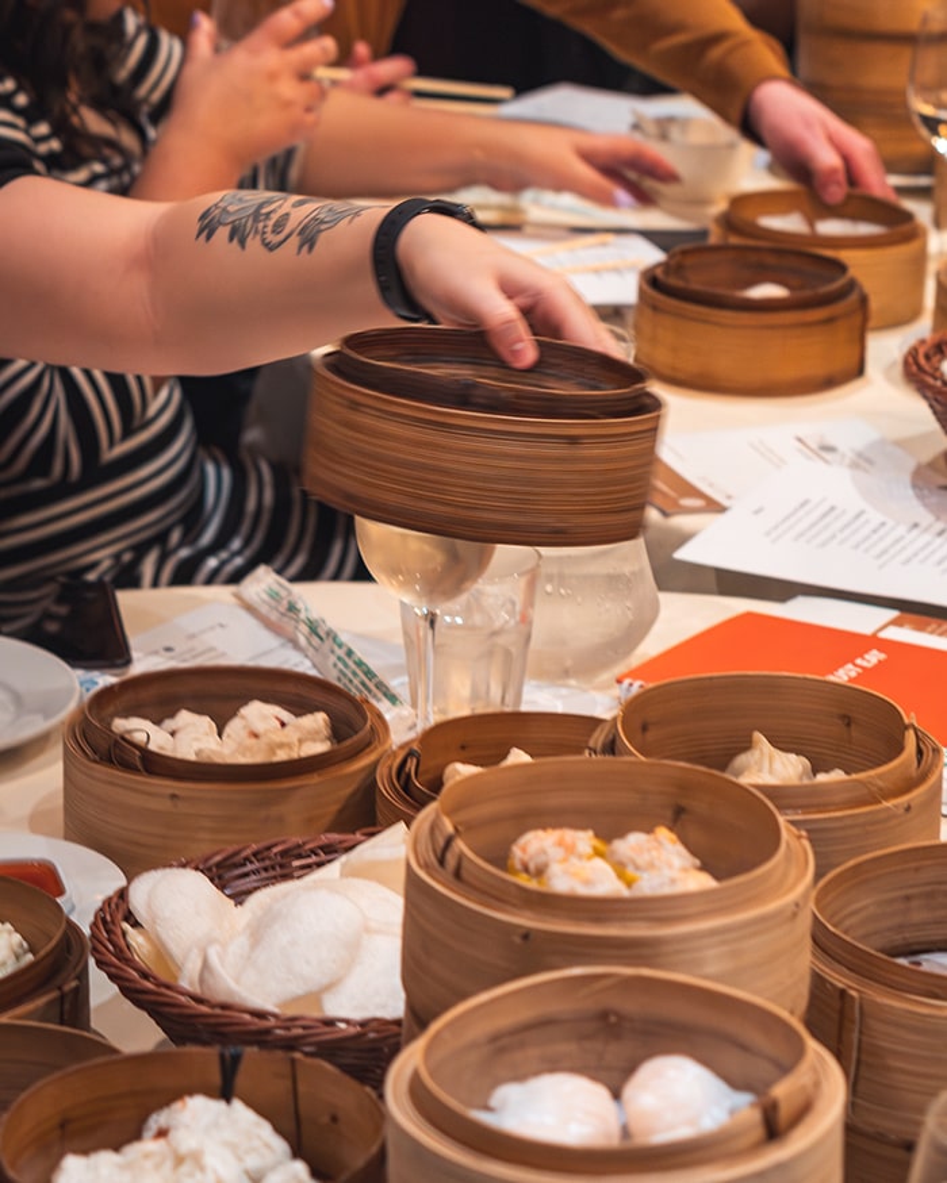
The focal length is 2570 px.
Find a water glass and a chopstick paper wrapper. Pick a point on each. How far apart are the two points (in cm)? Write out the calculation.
Water glass: at (479, 638), depth ≈ 148.1 cm
Chopstick paper wrapper: at (315, 640), depth ≈ 158.7 cm
Offset across the image ≈ 10.1 cm
Depth offset = 158.7 − 148.1 = 10.6 cm
Total distance = √(offset across the image² + depth offset²) = √(10.1² + 10.6²) = 14.6 cm
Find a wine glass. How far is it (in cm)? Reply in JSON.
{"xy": [421, 583], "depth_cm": 135.4}
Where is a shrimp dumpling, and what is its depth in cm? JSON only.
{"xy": [556, 1110], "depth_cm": 95.6}
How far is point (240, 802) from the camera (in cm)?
132.1
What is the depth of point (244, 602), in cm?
168.9
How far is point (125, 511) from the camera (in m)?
2.10
